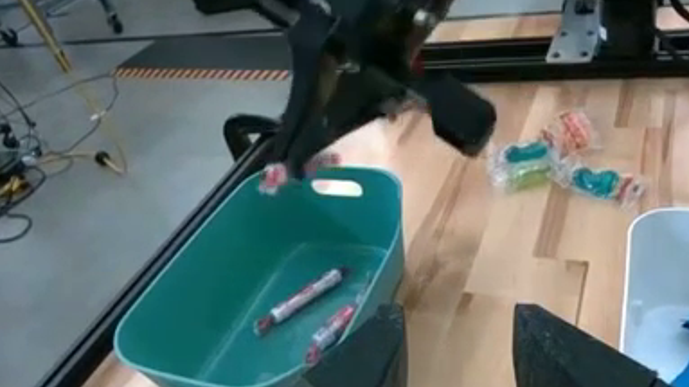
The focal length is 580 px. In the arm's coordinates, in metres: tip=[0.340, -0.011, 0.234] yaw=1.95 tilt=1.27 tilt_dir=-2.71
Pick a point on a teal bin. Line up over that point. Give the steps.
Teal bin: pixel (268, 242)
Spot straight below the gripper: below the picture
Error right in the picture ≈ -0.168 m
Error up in the picture ≈ 0.312 m
Picture right, in the arm's axes = (cos(yaw), sin(yaw)) = (cos(1.95), sin(1.95)) = (-0.370, 0.929)
Picture up, in the arm's axes = (-sin(yaw), cos(yaw)) = (-0.929, -0.370)
Move = error right × picture right + error up × picture up = -0.168 × (-0.370, 0.929) + 0.312 × (-0.929, -0.370) = (-0.228, -0.272) m
Target = tip + move = (0.340, -0.011) + (-0.228, -0.272) = (0.112, -0.283) m
Distance to move = √((-0.228)² + (-0.272)²) = 0.355 m
Lined up already (within 0.02 m)? 0.355 ≥ 0.02, so no
